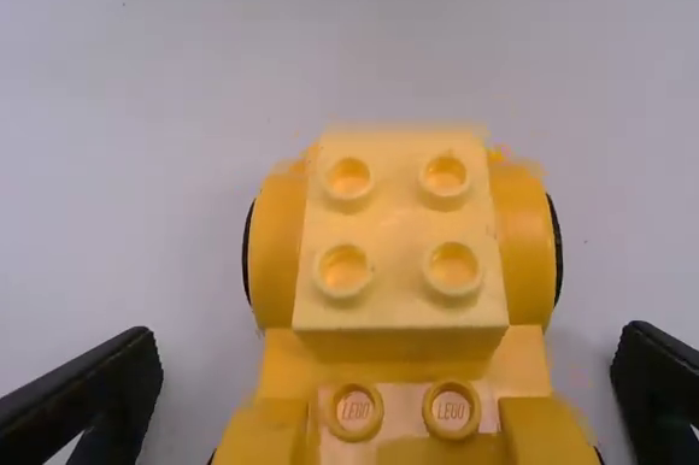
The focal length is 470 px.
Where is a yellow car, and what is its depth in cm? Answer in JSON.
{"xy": [401, 355], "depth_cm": 7.7}
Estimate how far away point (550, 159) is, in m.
0.130
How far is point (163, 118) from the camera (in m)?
0.143
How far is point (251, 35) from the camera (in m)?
0.163
